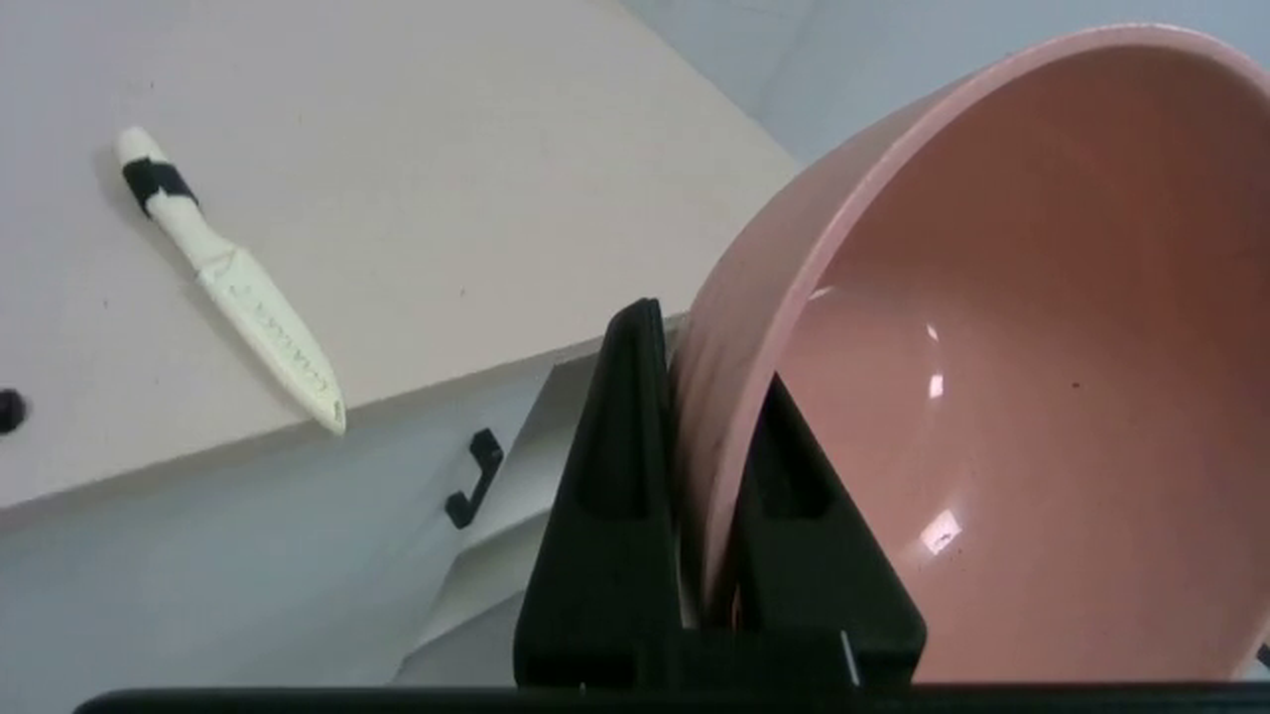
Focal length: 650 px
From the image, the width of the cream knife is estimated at 28 millimetres.
